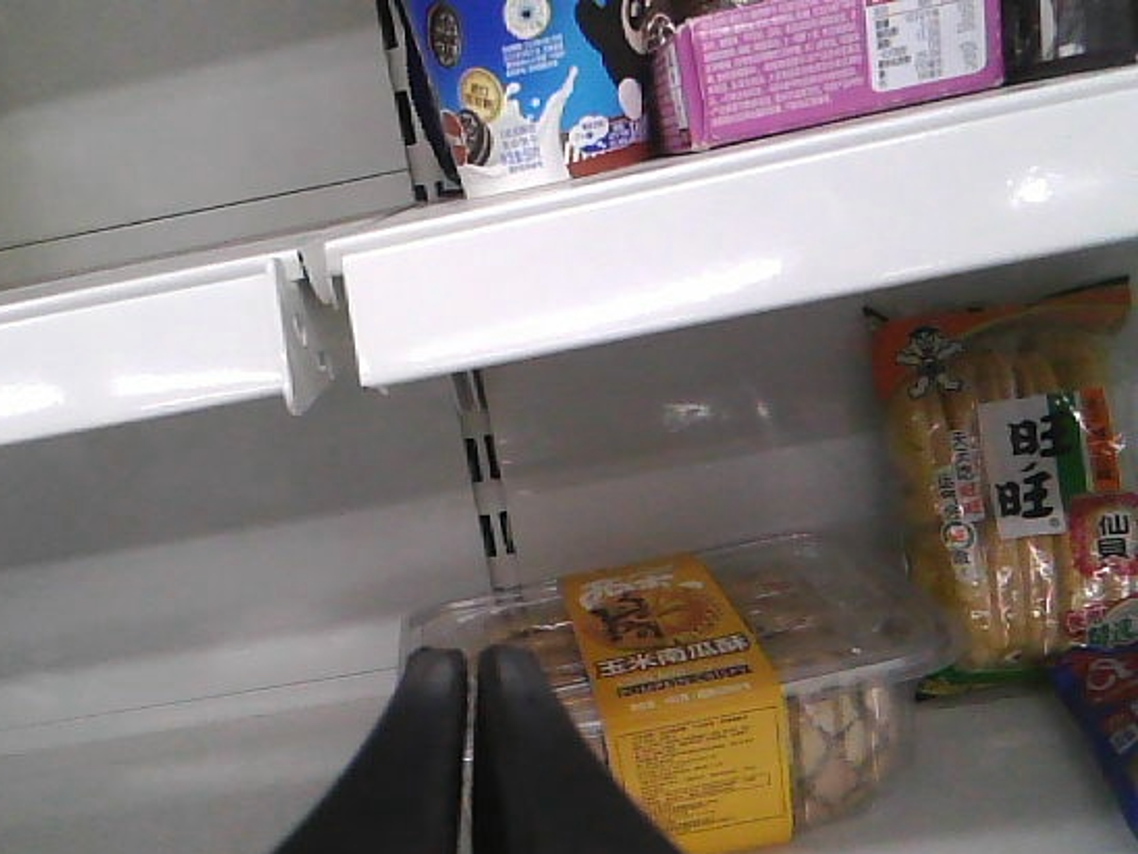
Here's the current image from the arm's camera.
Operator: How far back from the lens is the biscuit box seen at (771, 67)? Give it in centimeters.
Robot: Roughly 30.2cm
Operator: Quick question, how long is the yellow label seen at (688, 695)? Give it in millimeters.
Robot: Roughly 151mm
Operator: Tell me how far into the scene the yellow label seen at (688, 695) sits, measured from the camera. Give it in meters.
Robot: Roughly 0.427m
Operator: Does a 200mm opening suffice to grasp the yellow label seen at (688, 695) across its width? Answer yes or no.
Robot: Yes
